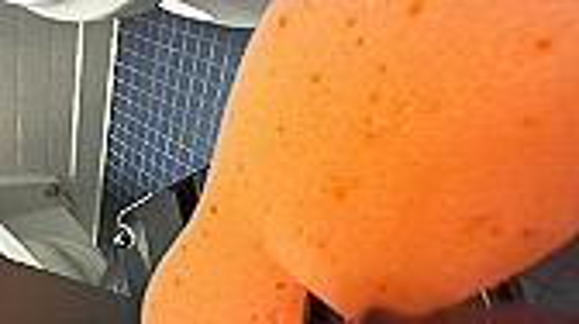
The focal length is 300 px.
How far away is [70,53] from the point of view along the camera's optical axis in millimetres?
925

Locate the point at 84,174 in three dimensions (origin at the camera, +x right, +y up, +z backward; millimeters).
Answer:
(-724, -34, -1101)

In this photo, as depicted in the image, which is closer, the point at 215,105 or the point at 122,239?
the point at 122,239

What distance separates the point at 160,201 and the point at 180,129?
0.389m

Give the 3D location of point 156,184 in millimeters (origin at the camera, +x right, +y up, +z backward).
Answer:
(-417, -66, -1007)

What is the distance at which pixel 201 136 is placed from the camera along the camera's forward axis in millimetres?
869

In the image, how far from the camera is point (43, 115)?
0.930 metres

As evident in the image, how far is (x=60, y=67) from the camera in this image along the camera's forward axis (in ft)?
3.004

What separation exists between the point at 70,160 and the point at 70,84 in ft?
0.883

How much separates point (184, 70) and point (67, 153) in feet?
1.803

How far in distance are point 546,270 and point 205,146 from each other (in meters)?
0.797

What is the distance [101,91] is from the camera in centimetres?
103.1

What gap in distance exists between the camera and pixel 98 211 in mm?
1211

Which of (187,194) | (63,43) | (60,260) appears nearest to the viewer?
(187,194)

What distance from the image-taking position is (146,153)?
1.009m

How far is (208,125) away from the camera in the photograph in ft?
2.787

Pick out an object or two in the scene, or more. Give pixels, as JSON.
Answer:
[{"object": "orange-red sponge", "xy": [387, 156]}]

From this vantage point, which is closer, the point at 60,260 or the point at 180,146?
the point at 60,260
